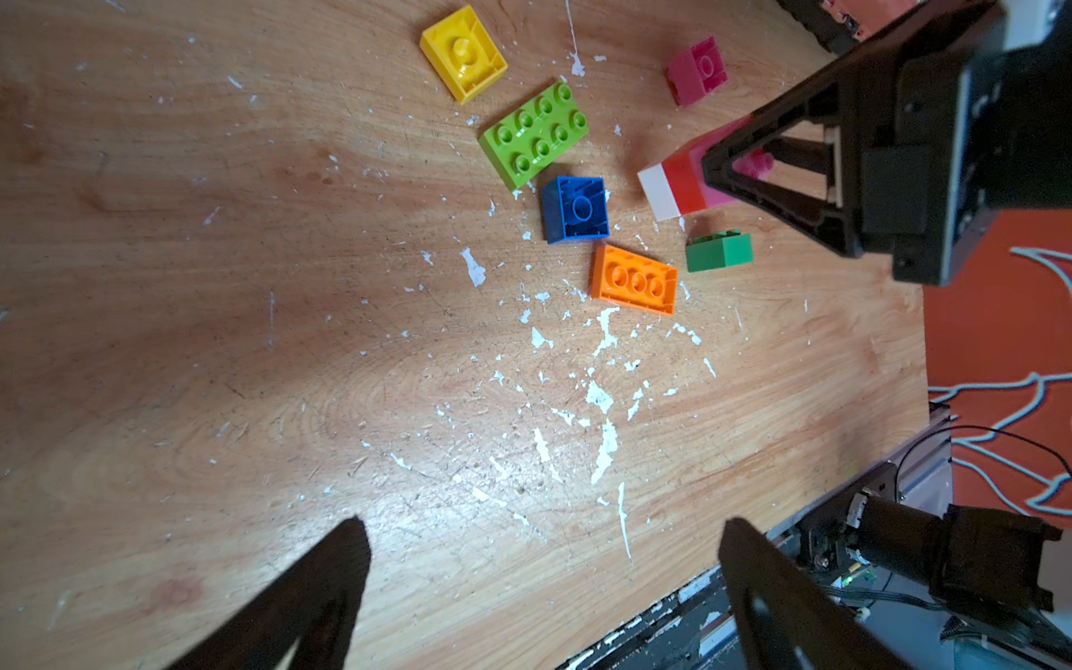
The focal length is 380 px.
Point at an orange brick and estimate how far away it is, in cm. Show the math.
Position in the image: (634, 280)
Endpoints: (628, 306), (641, 256)
Size in the image = √((641 - 628)² + (306 - 256)²) = 52 px
Physical size ≈ 3.2 cm
Depth = focal length · physical size / size in the image = 380 · 3.2 / 52 = 23.4 cm
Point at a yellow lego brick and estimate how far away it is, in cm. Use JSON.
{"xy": [459, 47], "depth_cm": 19.2}
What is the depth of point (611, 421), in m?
0.248
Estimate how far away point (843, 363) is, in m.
0.399
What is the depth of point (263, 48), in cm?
15.9
